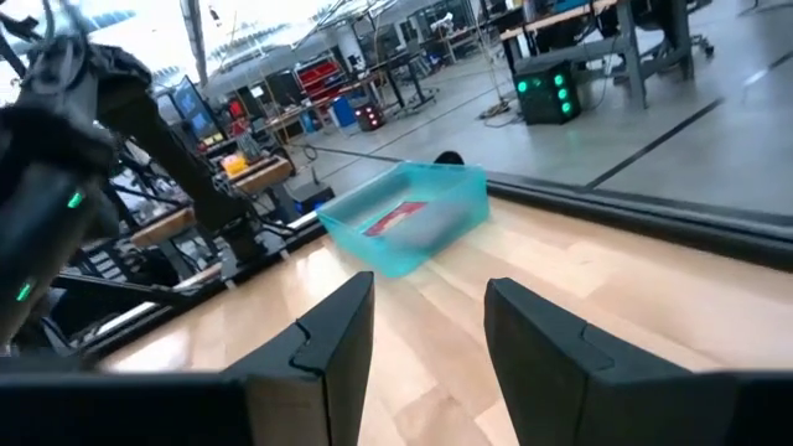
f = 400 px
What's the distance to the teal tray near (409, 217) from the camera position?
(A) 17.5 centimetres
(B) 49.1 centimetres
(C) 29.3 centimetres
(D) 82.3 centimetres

(B) 49.1 centimetres

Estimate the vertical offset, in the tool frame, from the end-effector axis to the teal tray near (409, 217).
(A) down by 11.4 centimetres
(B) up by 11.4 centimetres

(A) down by 11.4 centimetres

